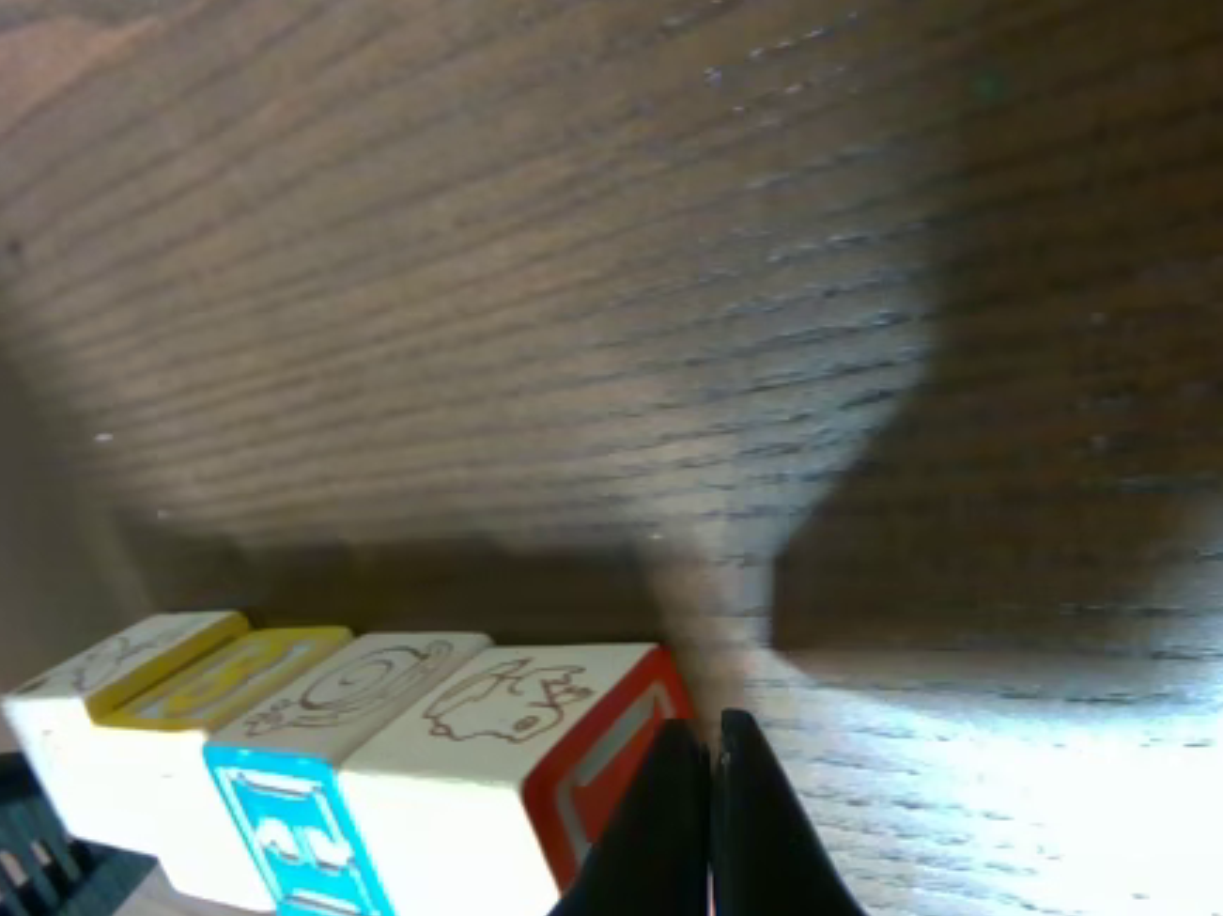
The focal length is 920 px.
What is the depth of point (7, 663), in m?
0.229
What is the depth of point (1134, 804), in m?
0.092
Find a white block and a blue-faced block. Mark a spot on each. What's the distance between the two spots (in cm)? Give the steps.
White block: pixel (483, 787), depth ≈ 9.4 cm
Blue-faced block: pixel (277, 753), depth ≈ 11.2 cm
Offset in the image plane ≈ 3.0 cm
Depth offset = 11.2 - 9.4 = 1.8 cm
Total distance = √(offset in the image plane² + depth offset²) = √(3.0² + 1.8²) = 3.5 cm
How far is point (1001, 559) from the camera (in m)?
0.090
